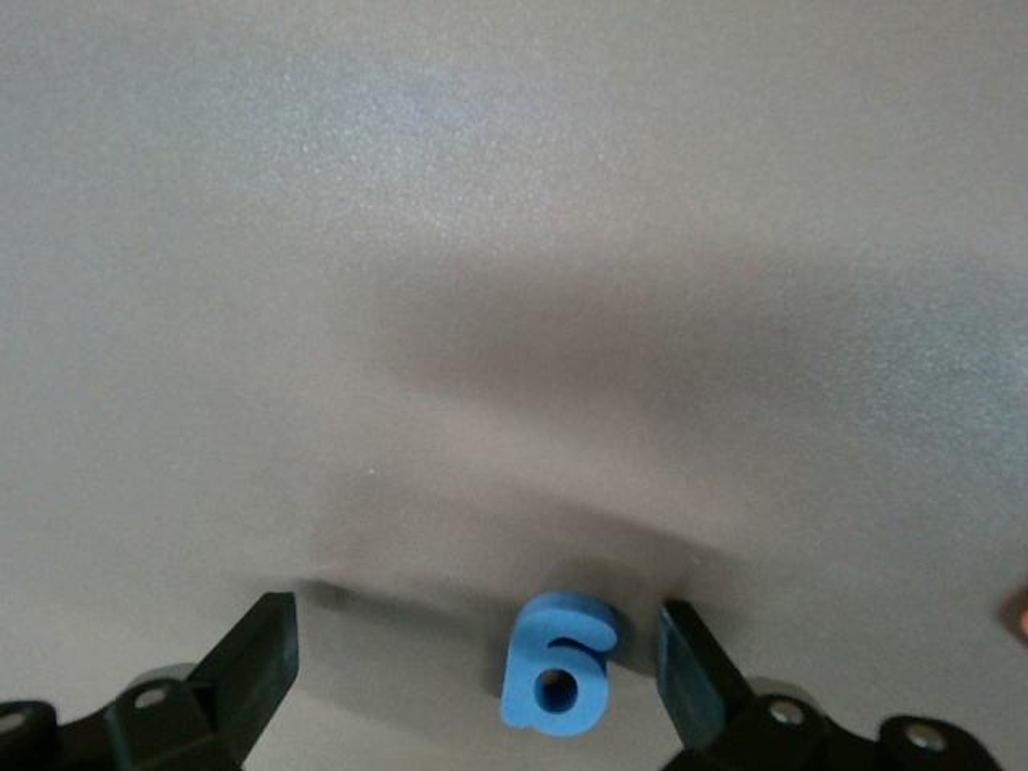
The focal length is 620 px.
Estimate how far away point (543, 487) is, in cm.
13.6
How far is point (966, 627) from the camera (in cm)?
13.2
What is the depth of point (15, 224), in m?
0.138
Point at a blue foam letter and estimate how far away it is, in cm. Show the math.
Location: (566, 630)
Endpoints: (507, 656), (604, 670)
Size in the image = √((604 - 507)² + (670 - 656)²) = 98 px
Physical size ≈ 2.2 cm
Distance from the camera = focal length · physical size / size in the image = 620 · 2.2 / 98 = 13.9 cm
